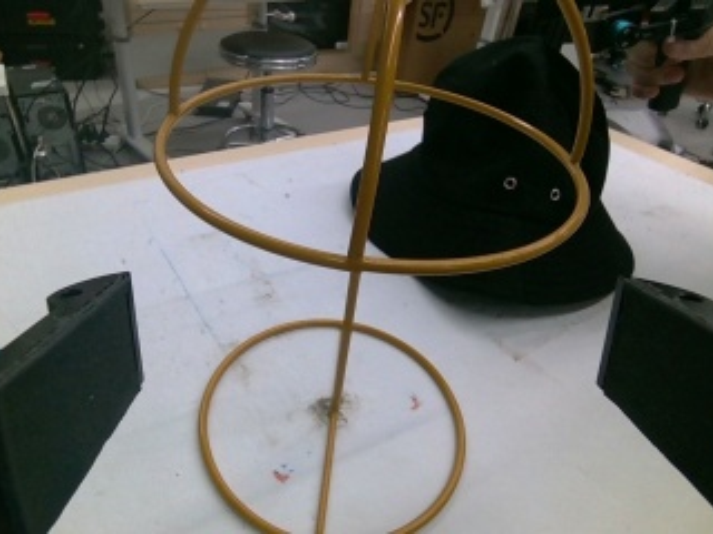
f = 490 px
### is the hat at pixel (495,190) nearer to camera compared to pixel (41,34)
Yes.

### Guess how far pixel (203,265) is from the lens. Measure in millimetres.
397 millimetres.

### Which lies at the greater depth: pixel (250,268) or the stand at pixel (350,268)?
Pixel (250,268).

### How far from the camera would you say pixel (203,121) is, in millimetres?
2238 millimetres.

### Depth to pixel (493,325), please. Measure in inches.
15.2 inches.

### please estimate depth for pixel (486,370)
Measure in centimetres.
34.6 centimetres.

